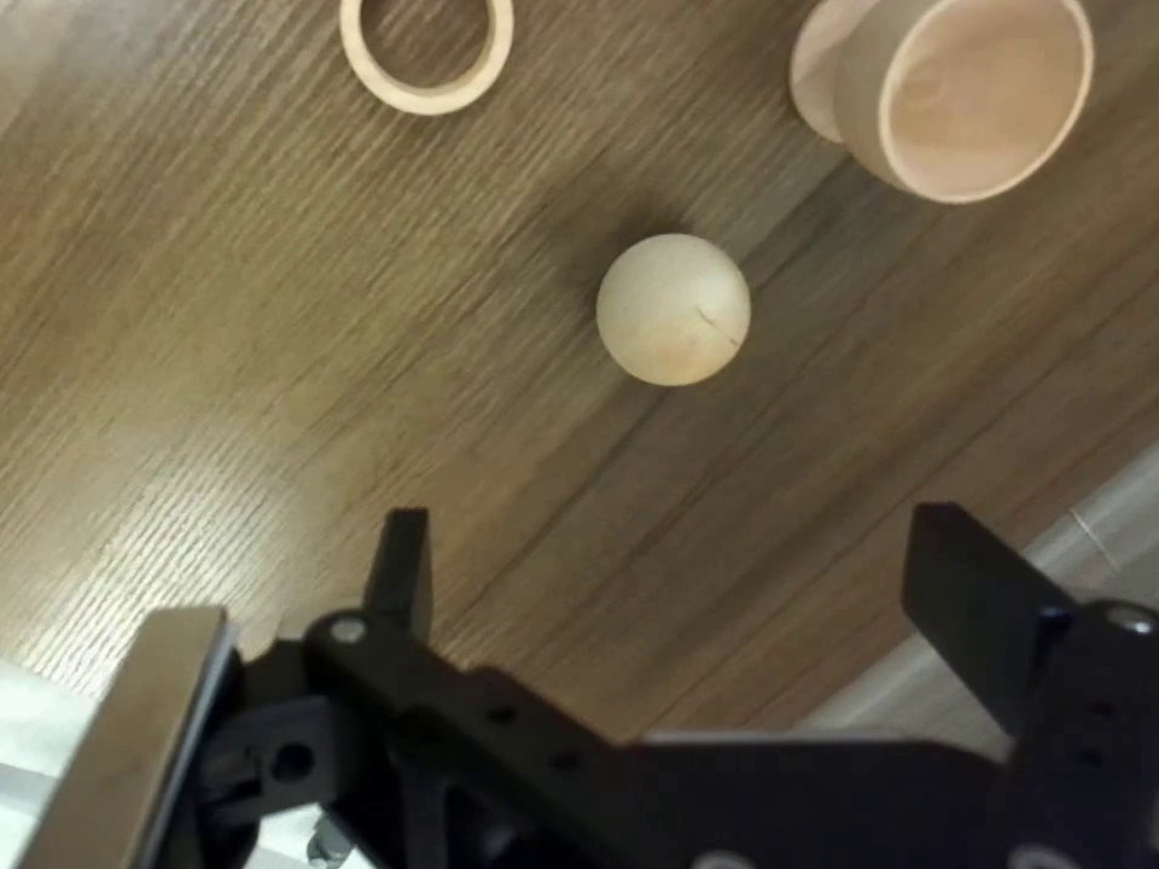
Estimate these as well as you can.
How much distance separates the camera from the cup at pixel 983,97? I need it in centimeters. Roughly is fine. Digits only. 20
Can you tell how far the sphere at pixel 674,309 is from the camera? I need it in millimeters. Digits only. 228
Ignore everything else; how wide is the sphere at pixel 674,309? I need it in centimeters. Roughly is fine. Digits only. 4
